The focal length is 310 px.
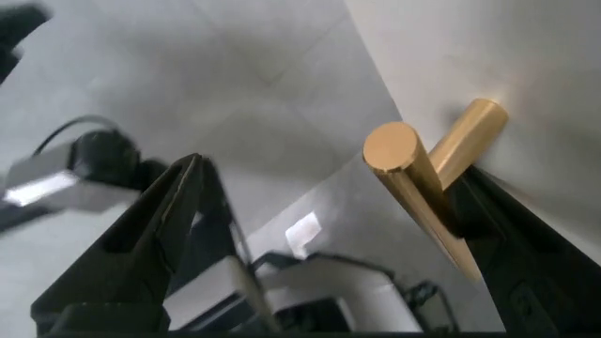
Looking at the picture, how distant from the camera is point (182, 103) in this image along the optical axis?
614 mm

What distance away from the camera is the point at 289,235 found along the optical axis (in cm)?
100.2

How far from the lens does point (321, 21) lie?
54.2cm

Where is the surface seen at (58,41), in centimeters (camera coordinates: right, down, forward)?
(-37.3, -19.6, 47.3)

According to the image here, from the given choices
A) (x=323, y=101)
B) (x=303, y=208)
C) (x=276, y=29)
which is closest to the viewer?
(x=276, y=29)

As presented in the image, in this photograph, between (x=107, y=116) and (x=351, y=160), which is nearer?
(x=107, y=116)

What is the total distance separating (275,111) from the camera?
68.5 centimetres

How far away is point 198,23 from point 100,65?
7.28 inches

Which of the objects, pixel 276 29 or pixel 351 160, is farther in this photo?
pixel 351 160

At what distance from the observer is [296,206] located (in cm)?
102.5

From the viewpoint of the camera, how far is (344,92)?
68.9 centimetres

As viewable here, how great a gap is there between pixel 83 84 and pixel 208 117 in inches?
8.82

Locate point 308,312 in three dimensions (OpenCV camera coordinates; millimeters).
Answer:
(17, 286, 610)

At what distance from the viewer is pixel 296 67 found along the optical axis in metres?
0.603

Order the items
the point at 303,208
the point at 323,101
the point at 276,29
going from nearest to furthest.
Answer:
the point at 276,29 < the point at 323,101 < the point at 303,208

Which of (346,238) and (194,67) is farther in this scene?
(346,238)

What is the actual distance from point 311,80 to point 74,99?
1.445 ft

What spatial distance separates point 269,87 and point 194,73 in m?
0.147

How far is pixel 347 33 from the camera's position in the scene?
57.9 centimetres

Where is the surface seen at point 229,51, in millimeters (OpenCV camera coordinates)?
(-123, -206, 540)

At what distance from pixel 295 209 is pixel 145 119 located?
21.67 inches

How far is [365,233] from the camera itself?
83.7 centimetres

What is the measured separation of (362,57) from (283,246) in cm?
63.3
